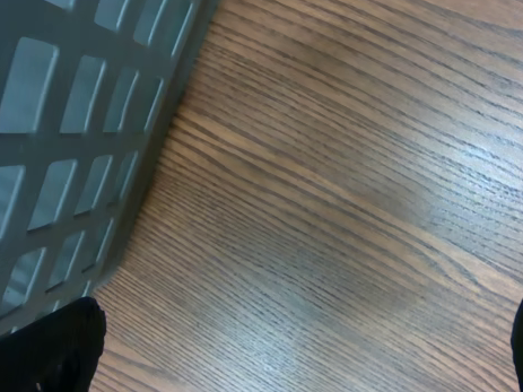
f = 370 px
The in-plane displacement between the gripper axis and the grey basket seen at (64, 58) amounts to 78mm left and 58mm up.
The grey basket lies ahead of the gripper tips, along the gripper axis, by 58mm.
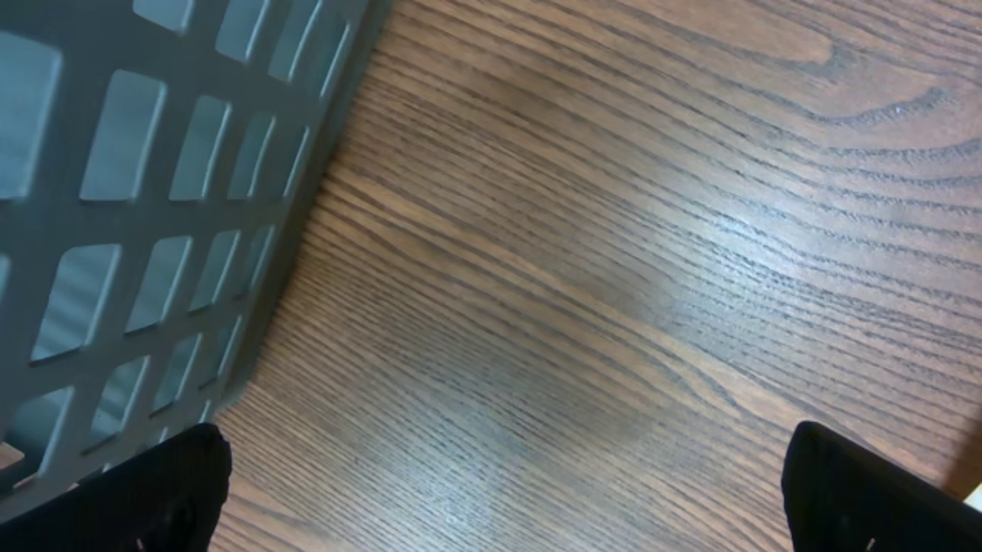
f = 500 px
The in-plane displacement between the gripper axis and the grey basket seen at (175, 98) amounts to 78mm left and 58mm up.
The grey basket lies ahead of the gripper tips, along the gripper axis, by 58mm.
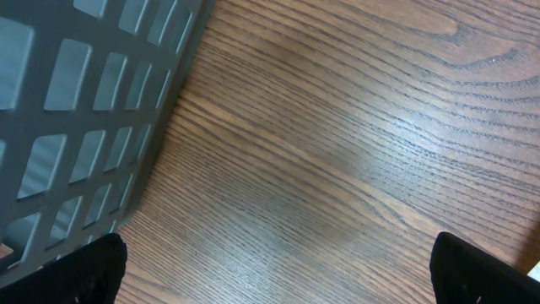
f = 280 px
The in-plane displacement between the gripper axis and the grey basket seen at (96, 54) amounts to 78mm left and 58mm up.
The grey basket lies ahead of the gripper tips, along the gripper axis, by 58mm.
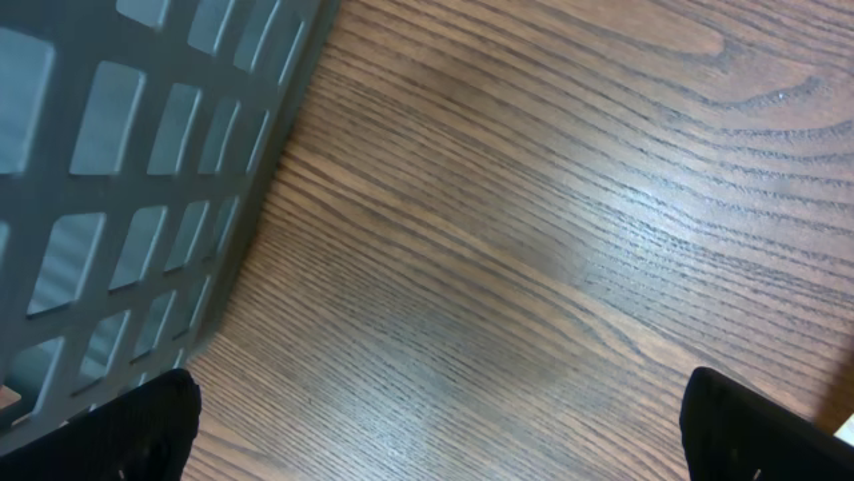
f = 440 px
The in-plane displacement between the gripper axis and the grey basket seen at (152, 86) amounts to 78mm left and 58mm up.
The grey basket lies ahead of the gripper tips, along the gripper axis, by 58mm.
